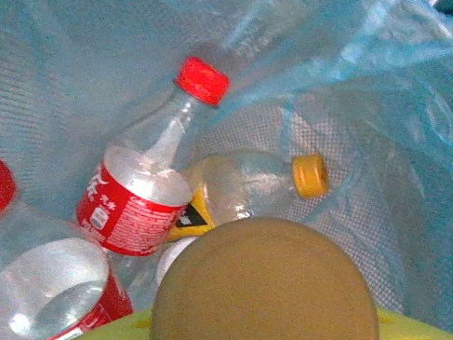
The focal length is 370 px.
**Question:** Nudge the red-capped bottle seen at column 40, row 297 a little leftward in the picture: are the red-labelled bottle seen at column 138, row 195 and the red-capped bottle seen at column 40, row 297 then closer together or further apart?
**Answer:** further apart

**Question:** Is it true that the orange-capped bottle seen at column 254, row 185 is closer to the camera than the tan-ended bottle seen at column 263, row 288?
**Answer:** no

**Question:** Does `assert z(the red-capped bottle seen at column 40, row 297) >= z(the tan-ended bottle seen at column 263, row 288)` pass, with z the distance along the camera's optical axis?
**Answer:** yes

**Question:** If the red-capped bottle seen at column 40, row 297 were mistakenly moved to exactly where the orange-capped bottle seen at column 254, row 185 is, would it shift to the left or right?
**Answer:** right

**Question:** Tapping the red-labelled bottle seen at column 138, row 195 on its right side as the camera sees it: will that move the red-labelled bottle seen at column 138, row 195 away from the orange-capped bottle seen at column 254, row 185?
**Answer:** yes

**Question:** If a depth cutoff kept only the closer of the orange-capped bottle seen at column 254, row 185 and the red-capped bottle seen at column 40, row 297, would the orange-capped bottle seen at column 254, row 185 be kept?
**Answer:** no

